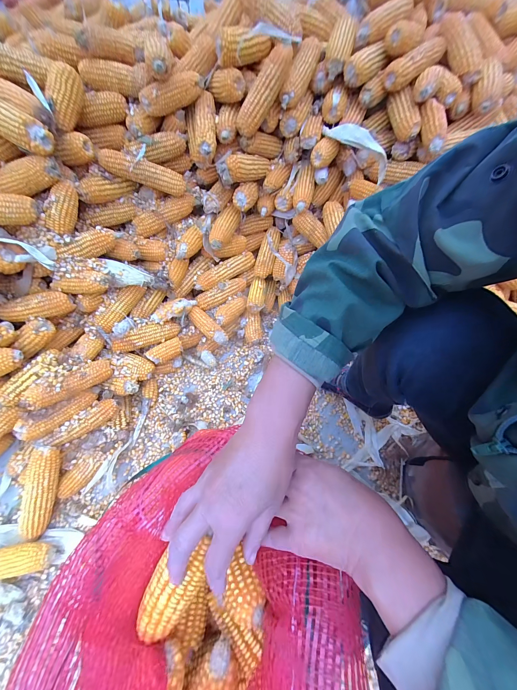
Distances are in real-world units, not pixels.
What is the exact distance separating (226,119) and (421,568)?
69.6cm

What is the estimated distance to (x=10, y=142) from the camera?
0.41 m

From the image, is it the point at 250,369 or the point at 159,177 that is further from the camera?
the point at 250,369

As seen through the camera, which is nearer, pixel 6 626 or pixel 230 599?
pixel 230 599

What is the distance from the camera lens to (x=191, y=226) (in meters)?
0.62

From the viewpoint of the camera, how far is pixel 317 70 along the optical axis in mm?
473

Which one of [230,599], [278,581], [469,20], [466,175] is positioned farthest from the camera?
[469,20]

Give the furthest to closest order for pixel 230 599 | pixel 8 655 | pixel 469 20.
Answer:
pixel 8 655 > pixel 469 20 > pixel 230 599

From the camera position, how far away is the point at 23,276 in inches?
18.20

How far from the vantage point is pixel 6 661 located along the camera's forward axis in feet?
1.38

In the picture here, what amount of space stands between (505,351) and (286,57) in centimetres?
54.5

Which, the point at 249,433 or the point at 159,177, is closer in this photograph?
the point at 249,433

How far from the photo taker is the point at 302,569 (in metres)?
0.22

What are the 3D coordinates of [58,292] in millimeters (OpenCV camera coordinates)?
(-378, -99, 481)

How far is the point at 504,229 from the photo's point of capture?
0.571 ft

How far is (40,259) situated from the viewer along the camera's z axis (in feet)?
1.39

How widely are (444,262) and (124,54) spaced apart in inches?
24.55

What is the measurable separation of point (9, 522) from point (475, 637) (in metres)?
0.72

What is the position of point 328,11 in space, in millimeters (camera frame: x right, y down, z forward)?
(104, -497, 381)

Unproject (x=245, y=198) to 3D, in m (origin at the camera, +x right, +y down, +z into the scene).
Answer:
(-0.031, -0.338, 0.588)

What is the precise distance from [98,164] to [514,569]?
85.1 cm

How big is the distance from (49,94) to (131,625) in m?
0.71

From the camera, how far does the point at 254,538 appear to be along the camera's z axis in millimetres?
234
